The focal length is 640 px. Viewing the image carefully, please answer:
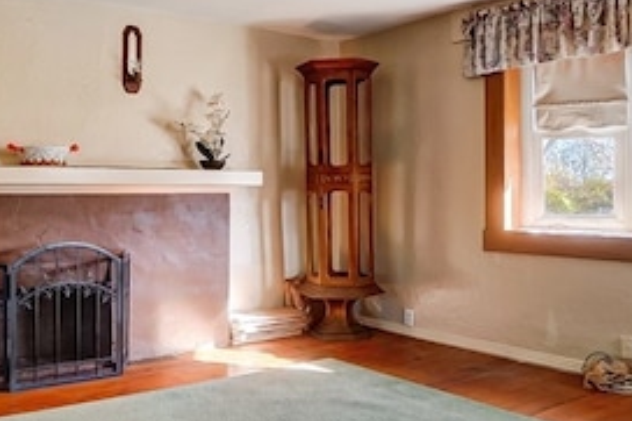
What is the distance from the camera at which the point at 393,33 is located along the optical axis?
5030mm

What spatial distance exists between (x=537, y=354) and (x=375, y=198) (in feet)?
5.25

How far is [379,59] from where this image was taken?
5128 mm

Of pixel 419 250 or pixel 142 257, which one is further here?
pixel 419 250

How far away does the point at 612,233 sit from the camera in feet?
13.3

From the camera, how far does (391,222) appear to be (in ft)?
16.8

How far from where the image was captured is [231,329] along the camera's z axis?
449 centimetres

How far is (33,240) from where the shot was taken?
358cm

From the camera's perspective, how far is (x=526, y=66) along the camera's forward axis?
4.33 metres

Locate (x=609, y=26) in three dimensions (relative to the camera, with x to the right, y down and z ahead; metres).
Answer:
(1.58, -1.03, 3.80)

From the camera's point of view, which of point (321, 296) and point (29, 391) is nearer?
point (29, 391)

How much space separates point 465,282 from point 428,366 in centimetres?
76

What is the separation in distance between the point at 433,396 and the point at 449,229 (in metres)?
1.53

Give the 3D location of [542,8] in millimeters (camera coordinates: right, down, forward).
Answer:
(1320, -1226, 4064)

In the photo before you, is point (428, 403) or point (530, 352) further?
point (530, 352)

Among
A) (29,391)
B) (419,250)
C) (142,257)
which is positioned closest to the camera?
(29,391)

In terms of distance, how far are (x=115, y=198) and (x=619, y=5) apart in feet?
10.2

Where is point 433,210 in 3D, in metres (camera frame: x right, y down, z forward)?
(0.81, -0.01, 4.83)

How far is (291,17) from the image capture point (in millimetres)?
4595

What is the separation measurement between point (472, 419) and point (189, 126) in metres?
2.60

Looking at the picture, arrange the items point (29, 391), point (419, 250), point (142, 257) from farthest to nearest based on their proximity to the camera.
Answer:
point (419, 250) → point (142, 257) → point (29, 391)

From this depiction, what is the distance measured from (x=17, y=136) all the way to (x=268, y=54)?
2.06 m

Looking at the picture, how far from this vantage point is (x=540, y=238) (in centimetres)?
424
